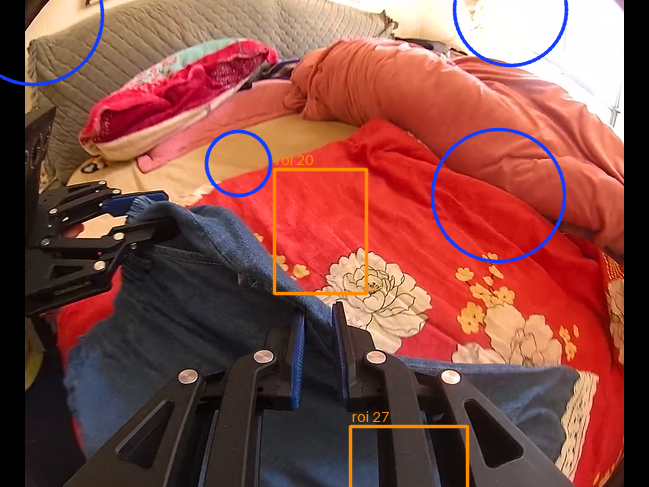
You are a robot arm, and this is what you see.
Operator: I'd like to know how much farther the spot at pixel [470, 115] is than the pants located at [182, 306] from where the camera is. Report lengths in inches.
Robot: Approx. 7.8 inches.
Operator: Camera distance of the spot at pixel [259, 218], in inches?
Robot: Approx. 11.4 inches.
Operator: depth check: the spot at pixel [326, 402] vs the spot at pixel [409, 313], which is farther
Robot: The spot at pixel [409, 313].
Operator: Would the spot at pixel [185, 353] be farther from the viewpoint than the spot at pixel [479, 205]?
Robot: No.
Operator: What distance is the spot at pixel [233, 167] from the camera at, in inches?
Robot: Approx. 17.3 inches.
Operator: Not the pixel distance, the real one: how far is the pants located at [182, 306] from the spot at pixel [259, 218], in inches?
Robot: Approx. 6.8 inches.
